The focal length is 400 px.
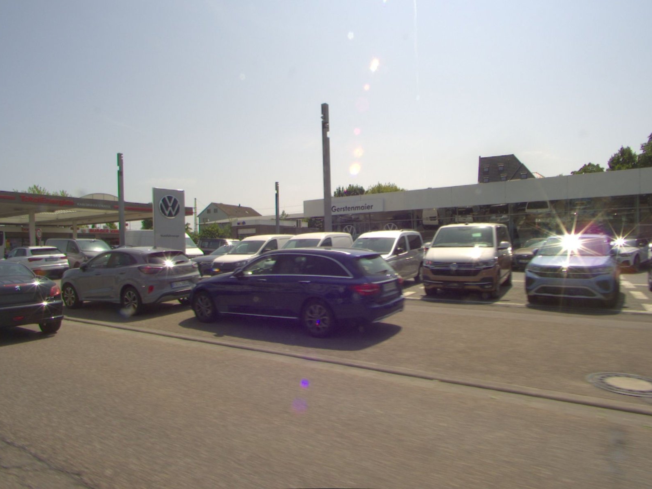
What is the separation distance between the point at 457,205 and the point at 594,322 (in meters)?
16.2

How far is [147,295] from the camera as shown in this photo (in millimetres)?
9099

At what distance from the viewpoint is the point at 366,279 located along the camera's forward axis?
646 cm

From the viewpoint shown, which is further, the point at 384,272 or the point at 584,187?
the point at 584,187

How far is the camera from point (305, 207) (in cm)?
2886

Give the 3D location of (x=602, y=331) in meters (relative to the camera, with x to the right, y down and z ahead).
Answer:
(4.68, 1.42, 6.73)

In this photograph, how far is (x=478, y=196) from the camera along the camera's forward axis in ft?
73.7

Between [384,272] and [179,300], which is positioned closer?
[384,272]

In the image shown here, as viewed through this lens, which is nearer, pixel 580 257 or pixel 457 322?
pixel 457 322

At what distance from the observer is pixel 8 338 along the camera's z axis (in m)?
7.42

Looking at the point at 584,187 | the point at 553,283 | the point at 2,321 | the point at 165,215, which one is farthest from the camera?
the point at 584,187

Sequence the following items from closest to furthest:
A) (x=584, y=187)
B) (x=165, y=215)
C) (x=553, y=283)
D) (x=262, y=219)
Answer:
1. (x=553, y=283)
2. (x=165, y=215)
3. (x=584, y=187)
4. (x=262, y=219)

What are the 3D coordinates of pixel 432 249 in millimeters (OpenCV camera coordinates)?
(2913, 131, 10886)

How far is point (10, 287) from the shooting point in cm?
647

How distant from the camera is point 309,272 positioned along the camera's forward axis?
8.07 metres

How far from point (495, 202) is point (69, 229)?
63018 millimetres

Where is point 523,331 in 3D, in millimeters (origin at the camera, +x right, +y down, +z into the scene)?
(3421, 1445, 6894)

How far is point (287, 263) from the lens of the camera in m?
7.35

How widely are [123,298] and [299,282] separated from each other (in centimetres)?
514

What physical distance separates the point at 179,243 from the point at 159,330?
965 centimetres

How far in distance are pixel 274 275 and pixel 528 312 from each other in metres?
5.40

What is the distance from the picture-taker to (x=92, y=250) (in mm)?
21091

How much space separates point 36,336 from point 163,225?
924 cm
